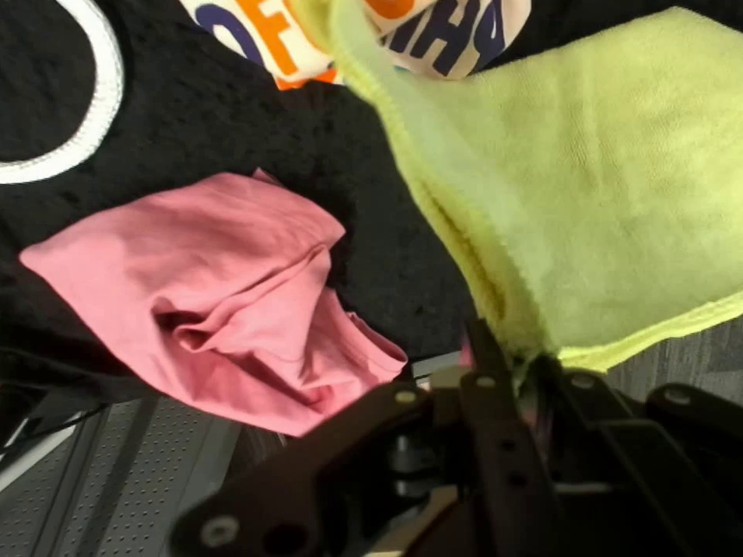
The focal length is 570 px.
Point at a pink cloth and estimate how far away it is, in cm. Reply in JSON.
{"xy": [187, 271], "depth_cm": 31.8}
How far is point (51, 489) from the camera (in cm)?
113.4
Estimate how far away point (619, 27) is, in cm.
26.9
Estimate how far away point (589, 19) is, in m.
0.299
